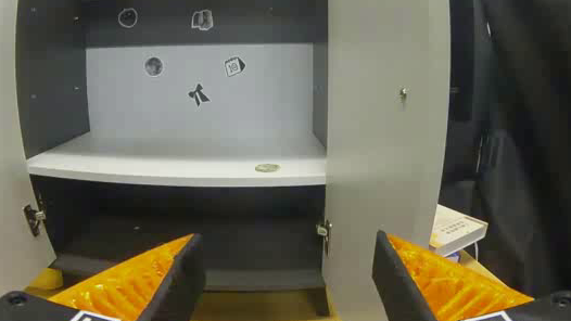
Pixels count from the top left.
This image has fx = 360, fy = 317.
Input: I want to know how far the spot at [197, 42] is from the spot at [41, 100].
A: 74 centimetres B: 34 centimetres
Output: B: 34 centimetres
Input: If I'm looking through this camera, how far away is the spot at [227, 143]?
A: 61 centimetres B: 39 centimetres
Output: A: 61 centimetres
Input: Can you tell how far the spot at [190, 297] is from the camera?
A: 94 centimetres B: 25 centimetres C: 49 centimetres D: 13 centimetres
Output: D: 13 centimetres
